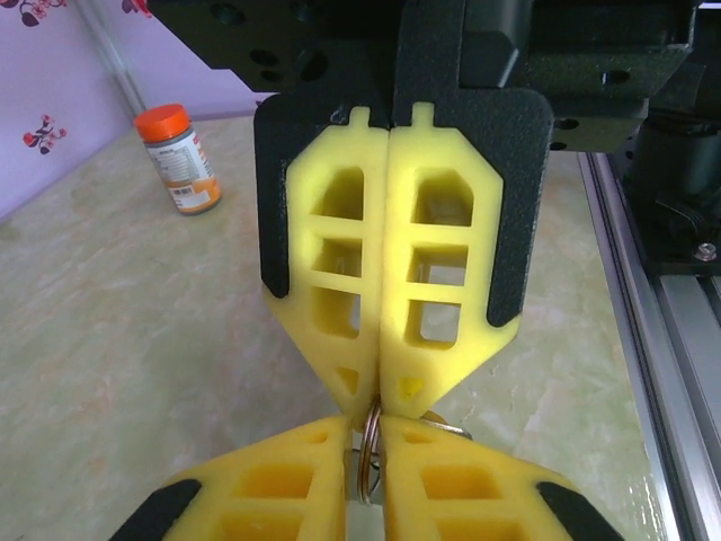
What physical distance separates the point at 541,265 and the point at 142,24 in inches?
28.89

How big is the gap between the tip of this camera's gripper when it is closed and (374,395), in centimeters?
0.5

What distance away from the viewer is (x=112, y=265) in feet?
1.476

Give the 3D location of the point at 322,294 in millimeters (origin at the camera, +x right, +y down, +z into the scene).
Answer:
(-8, 5, 94)

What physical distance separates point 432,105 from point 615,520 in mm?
219

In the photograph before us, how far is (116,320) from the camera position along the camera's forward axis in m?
0.380

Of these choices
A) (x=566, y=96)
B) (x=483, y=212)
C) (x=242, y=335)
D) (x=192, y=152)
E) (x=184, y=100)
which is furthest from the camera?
(x=184, y=100)

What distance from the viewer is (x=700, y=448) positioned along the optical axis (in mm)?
220

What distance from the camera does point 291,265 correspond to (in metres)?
0.089

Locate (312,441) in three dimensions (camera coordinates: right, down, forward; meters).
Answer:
(-0.008, 0.030, 0.078)

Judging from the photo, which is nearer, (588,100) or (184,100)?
(588,100)

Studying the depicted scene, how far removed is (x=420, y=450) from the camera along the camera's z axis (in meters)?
0.074

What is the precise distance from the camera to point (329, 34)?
0.085m

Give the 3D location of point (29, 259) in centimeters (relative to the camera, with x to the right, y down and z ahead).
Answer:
(-37.2, -1.2, 49.2)

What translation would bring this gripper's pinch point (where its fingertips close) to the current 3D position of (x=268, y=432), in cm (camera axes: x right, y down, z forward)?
(-5.7, 7.0, 17.5)

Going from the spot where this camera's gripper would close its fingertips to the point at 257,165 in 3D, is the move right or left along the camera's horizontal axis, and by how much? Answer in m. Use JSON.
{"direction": "left", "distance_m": 0.021}

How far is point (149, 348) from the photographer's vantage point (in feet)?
1.138

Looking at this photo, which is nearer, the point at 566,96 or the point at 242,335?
the point at 566,96

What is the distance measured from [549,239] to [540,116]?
31.3cm

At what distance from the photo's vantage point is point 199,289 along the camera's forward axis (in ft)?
1.289

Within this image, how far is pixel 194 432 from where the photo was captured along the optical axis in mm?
280

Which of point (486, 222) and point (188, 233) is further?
point (188, 233)

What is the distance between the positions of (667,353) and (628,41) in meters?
0.240

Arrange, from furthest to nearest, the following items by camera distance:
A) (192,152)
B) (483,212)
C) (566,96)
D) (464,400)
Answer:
(192,152) > (464,400) > (566,96) > (483,212)

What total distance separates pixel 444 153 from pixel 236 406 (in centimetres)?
26.0

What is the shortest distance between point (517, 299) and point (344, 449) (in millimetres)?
41

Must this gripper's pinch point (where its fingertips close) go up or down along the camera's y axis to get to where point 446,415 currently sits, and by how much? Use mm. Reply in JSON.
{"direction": "down", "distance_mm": 55}
